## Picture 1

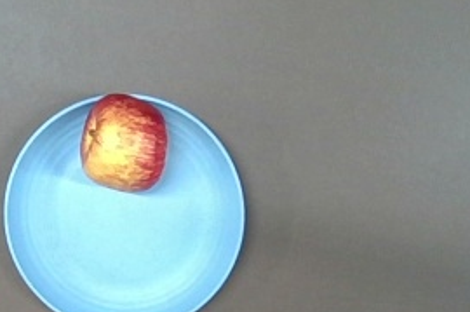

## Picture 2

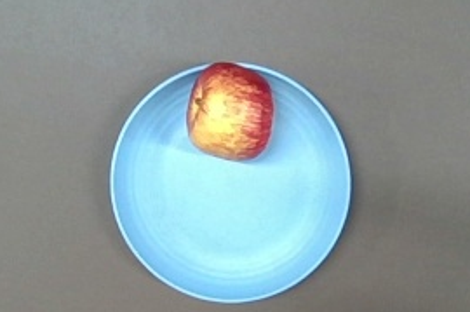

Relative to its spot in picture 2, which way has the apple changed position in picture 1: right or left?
Left.

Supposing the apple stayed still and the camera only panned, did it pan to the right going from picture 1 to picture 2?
No.

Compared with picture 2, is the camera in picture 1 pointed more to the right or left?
Right.

